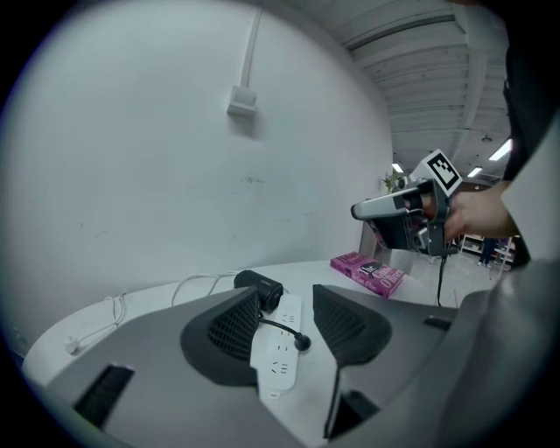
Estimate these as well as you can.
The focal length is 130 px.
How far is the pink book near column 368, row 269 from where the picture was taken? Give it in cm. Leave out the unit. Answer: 39.9
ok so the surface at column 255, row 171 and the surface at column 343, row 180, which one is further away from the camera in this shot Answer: surface at column 343, row 180
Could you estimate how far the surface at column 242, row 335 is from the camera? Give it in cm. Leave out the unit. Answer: 6.9
